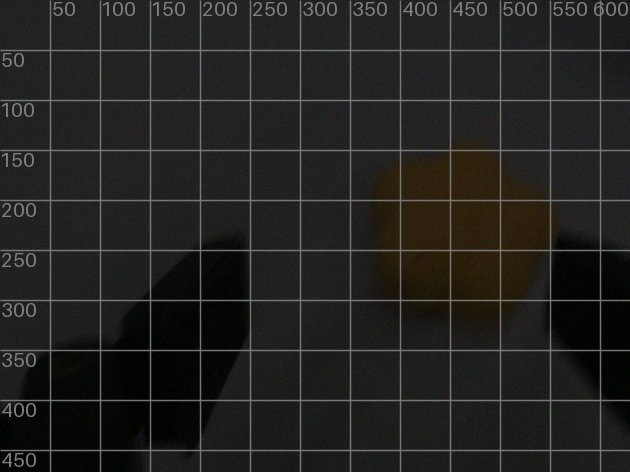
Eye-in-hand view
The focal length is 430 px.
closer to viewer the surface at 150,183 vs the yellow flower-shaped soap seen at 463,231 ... yellow flower-shaped soap seen at 463,231
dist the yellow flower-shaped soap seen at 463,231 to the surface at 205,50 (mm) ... 169
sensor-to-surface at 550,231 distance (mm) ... 136
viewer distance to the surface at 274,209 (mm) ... 180
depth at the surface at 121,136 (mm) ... 204
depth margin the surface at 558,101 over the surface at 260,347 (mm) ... 42
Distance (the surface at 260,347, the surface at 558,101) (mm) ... 177
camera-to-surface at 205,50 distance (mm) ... 227
